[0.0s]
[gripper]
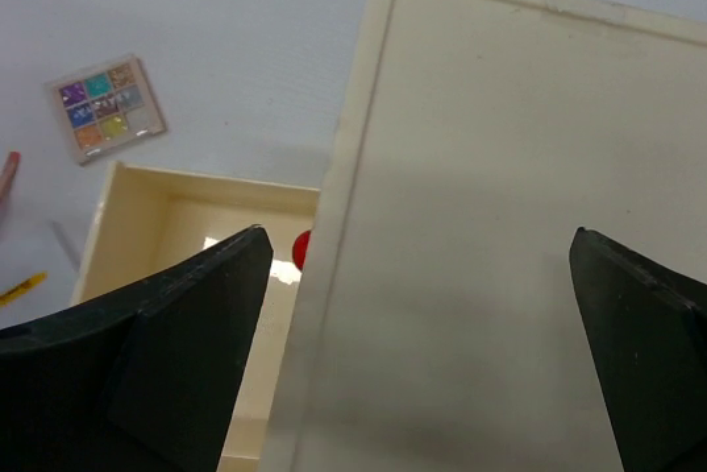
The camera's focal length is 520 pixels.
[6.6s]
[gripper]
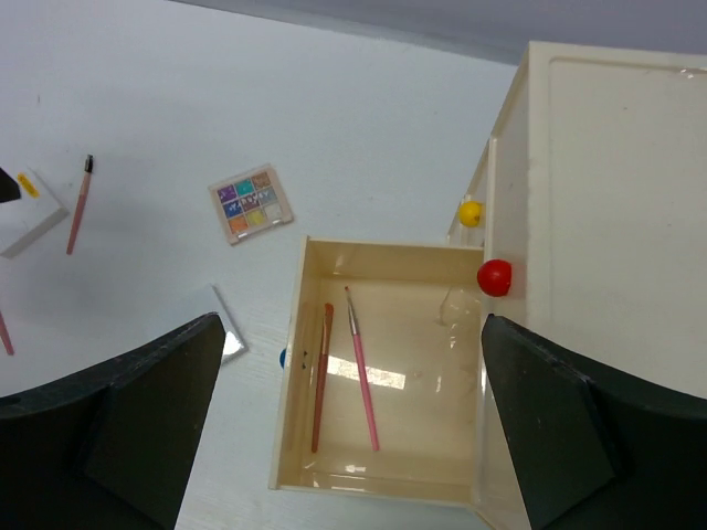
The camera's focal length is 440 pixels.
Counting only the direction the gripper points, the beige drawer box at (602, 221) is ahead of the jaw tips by 2.2 inches.
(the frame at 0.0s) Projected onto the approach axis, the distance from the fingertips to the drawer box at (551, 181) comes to 1.5 inches.
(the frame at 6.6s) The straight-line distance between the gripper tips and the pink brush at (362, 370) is 7.1 inches.
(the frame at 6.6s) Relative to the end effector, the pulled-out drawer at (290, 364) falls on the left.
